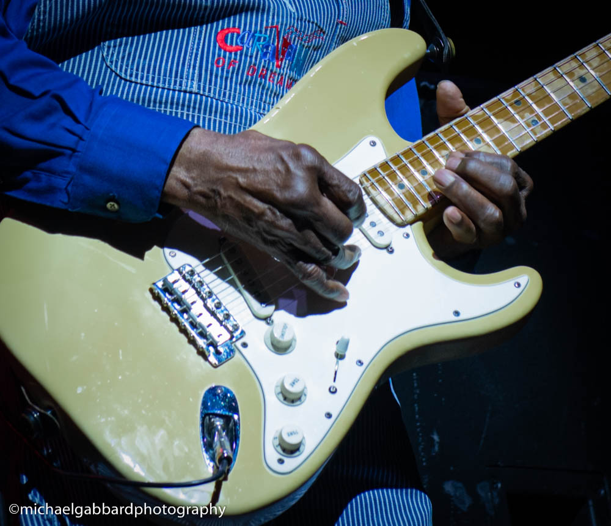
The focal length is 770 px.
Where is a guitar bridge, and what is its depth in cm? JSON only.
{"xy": [199, 313], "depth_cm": 60.2}
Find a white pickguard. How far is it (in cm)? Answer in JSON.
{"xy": [362, 320], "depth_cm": 63.4}
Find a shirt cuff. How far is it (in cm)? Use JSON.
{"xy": [126, 161], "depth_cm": 59.8}
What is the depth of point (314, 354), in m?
0.61
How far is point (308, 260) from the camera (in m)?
0.61
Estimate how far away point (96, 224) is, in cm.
61.6
